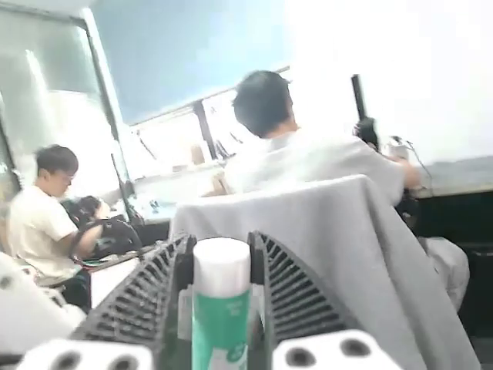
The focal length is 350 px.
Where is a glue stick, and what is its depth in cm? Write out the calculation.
Location: (221, 258)
Edges: (192, 303), (248, 304)
Size in pixels = √((248 - 192)² + (304 - 303)²) = 56 px
Physical size ≈ 2.1 cm
Distance from the camera = focal length · physical size / size in pixels = 350 · 2.1 / 56 = 13.1 cm
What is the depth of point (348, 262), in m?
0.571
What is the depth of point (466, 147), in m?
1.554
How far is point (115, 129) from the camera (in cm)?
292.1
